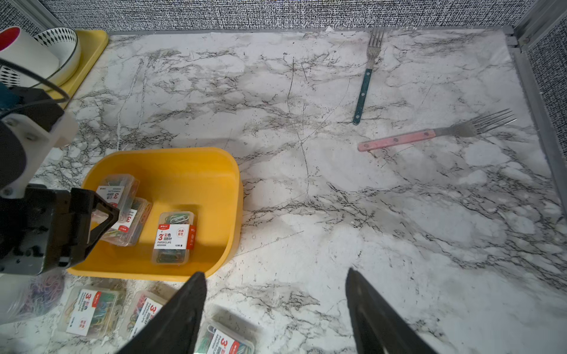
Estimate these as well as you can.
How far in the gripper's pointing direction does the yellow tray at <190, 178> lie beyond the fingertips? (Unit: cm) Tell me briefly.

Around 24.3 centimeters to go.

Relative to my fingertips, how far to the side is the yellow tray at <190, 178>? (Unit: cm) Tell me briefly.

For the yellow tray at <190, 178>: 15.4 centimeters to the left.

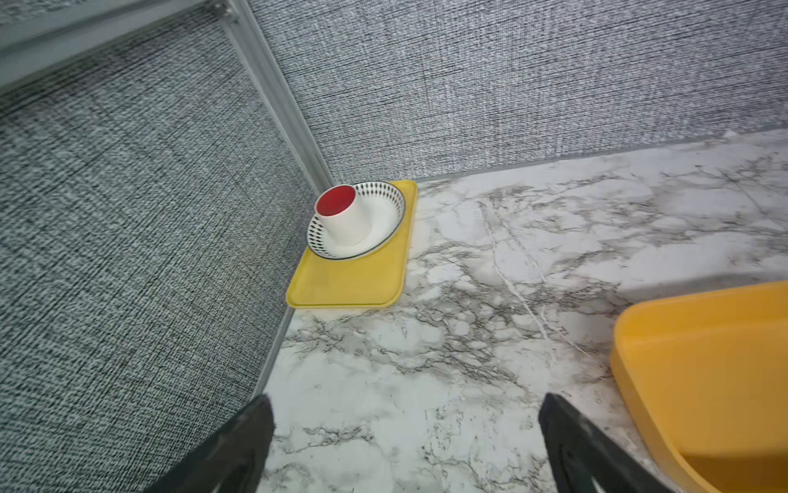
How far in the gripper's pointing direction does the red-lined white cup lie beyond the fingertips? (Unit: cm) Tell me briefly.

Around 39.7 centimeters to go.

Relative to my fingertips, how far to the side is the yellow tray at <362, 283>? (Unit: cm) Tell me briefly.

For the yellow tray at <362, 283>: 6.8 centimeters to the left.

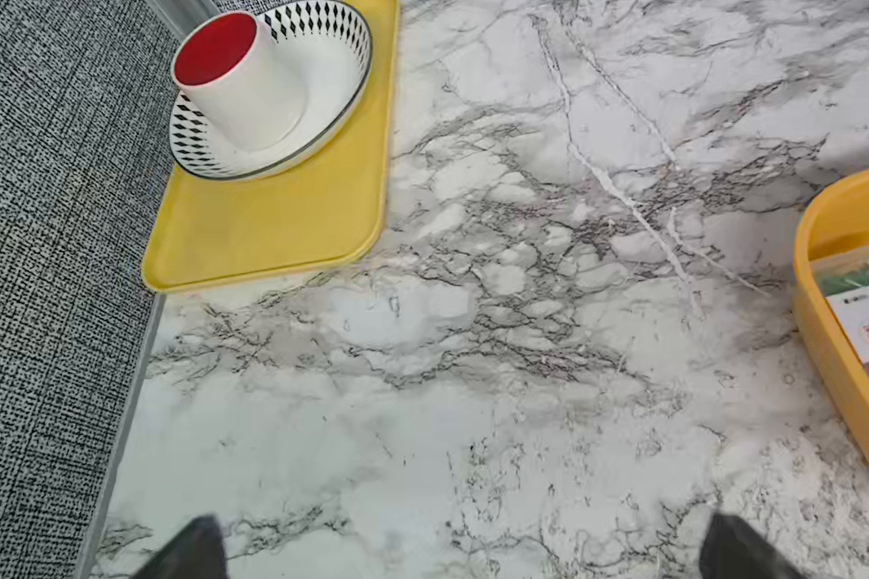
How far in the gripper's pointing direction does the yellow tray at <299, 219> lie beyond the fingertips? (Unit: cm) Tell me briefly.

Around 33.6 centimeters to go.

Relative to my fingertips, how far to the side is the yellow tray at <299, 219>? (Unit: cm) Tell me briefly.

For the yellow tray at <299, 219>: 12.5 centimeters to the left.

